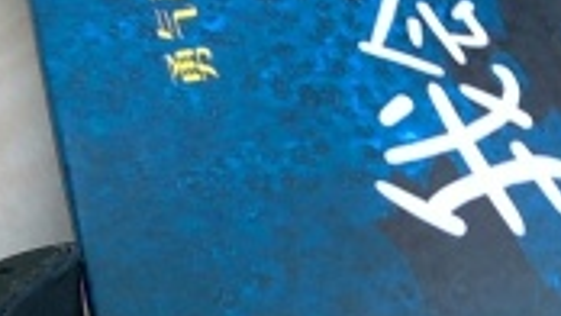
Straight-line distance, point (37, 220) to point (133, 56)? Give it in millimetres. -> Straight line: 47 millimetres.
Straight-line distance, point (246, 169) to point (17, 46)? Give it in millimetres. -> Straight line: 85 millimetres.
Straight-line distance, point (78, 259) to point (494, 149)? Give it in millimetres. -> Straight line: 66 millimetres.
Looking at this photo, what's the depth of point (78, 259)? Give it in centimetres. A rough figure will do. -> That's 9 centimetres.
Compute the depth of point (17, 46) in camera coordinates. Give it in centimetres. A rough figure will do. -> Approximately 16 centimetres.
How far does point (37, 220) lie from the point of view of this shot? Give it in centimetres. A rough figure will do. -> 14 centimetres, roughly.
